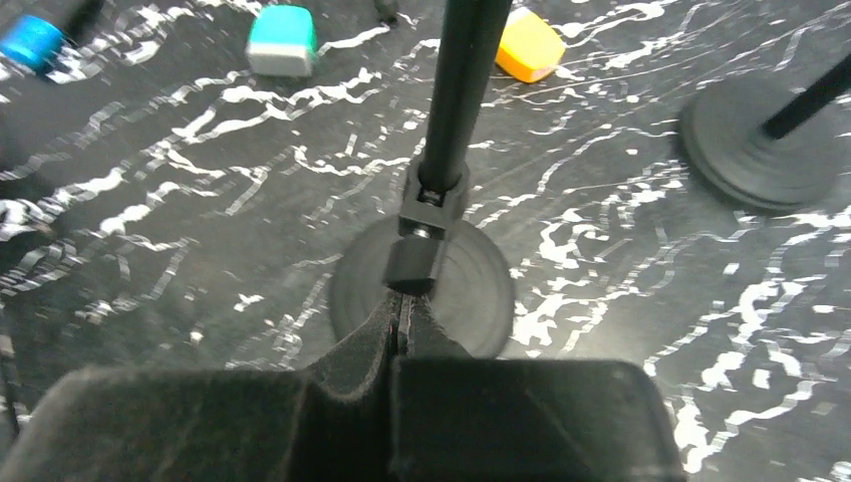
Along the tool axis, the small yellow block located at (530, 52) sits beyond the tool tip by 9.1in.
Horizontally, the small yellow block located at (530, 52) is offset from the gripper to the right.
